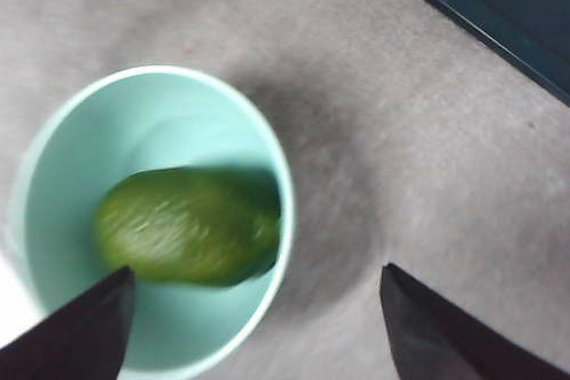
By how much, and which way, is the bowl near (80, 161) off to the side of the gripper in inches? 3 in to the left.
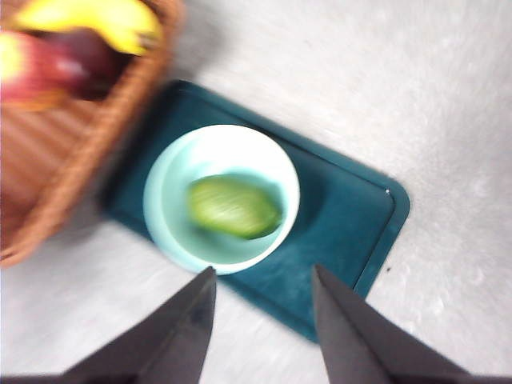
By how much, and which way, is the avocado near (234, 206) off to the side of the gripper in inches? 1 in to the left.
